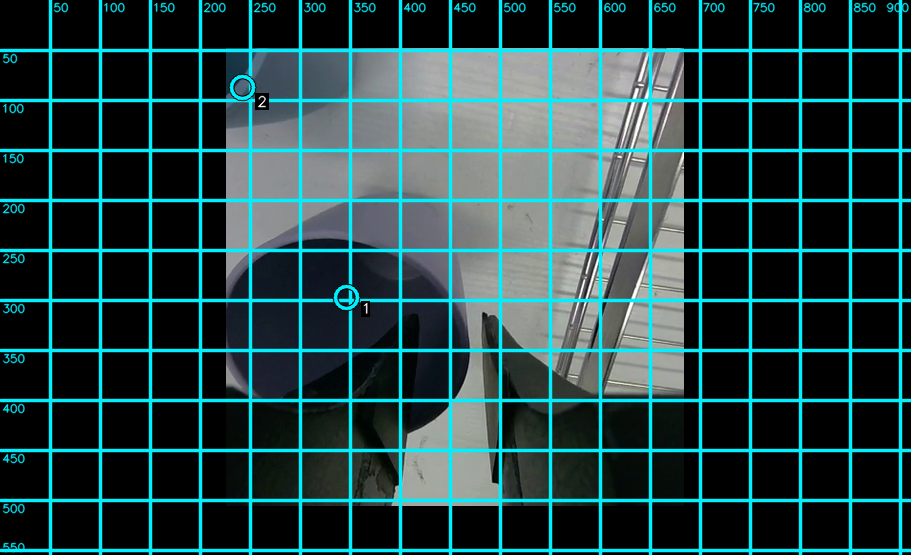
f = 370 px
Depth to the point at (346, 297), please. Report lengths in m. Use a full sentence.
The camera is separated from the point at (346, 297) by 0.182 meters.
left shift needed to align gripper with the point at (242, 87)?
yes
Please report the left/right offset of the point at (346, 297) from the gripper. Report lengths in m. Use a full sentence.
Measured left/right from the fingertips, the point at (346, 297) sits 0.051 meters to the left.
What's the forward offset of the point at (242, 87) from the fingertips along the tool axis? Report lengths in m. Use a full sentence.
Along where the gripper points, the separation between its tips and the point at (242, 87) is 0.019 meters.
